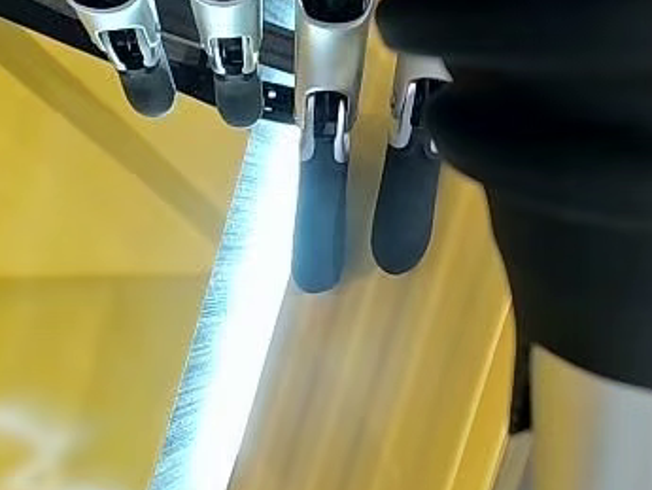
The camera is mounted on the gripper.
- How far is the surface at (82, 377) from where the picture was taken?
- 42.6 centimetres
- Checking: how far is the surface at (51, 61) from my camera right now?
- 33.4 centimetres
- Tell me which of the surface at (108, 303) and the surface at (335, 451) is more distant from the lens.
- The surface at (108, 303)
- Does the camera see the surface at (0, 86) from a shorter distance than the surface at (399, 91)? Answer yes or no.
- No
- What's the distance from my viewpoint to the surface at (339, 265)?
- 14.6 centimetres
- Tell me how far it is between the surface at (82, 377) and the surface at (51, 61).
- 22.7 centimetres
